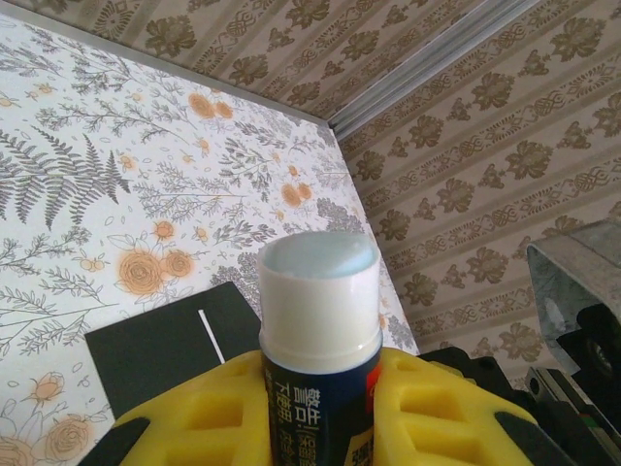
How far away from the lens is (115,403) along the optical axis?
0.297 m

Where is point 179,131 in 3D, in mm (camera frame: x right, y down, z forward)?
(-168, -127, 470)

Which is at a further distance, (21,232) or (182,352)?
(182,352)

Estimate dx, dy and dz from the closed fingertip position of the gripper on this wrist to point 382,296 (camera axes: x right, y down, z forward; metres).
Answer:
(0.121, 0.078, 0.580)

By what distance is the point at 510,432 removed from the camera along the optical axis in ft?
0.189

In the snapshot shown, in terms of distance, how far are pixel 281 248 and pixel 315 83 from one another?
0.697 metres

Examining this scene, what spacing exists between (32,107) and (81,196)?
9.4cm

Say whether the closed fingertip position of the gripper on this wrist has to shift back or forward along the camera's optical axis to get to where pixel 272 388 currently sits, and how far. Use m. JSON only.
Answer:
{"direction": "back", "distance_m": 0.021}

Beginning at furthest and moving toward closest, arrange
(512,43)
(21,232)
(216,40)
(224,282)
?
(512,43) → (216,40) → (224,282) → (21,232)

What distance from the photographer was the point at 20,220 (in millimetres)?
301

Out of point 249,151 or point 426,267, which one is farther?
point 426,267

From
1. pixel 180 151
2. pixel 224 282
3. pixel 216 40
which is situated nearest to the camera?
pixel 224 282

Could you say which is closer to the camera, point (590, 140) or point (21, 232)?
point (21, 232)

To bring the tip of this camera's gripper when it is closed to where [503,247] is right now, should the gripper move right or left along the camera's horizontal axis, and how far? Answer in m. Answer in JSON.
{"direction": "right", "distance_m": 0.331}

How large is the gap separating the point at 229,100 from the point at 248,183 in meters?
0.146

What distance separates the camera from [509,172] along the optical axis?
655 millimetres

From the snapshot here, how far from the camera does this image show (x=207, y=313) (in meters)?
0.391

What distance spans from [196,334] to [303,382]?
1.097 ft

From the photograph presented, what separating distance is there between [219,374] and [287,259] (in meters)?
0.032

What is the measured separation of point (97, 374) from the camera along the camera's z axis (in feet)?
0.973

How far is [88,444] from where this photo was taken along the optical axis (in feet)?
0.900

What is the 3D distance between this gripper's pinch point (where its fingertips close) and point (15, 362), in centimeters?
27.6

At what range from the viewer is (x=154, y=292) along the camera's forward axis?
0.360 meters

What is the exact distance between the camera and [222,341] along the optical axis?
0.391m

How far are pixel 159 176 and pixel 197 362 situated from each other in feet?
0.676

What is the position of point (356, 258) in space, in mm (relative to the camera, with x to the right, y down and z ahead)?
(8, 4, 67)

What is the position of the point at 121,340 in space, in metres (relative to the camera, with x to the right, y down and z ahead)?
(-0.164, 0.091, 0.320)
